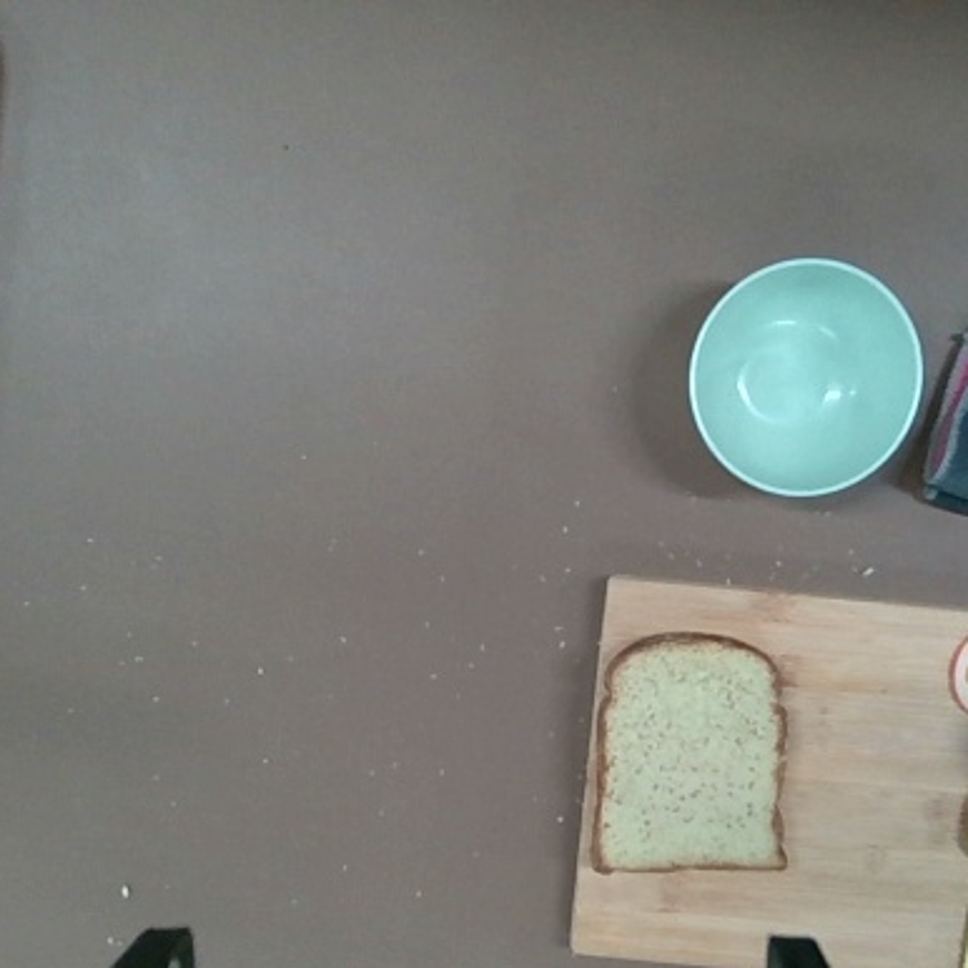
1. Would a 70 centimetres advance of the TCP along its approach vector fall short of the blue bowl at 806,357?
No
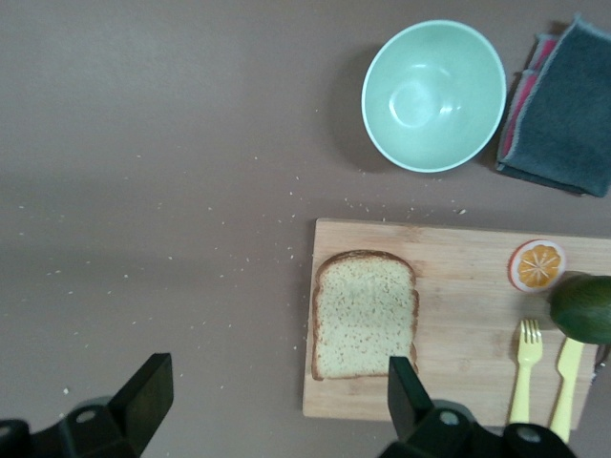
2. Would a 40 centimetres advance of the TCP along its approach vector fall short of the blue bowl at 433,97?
No
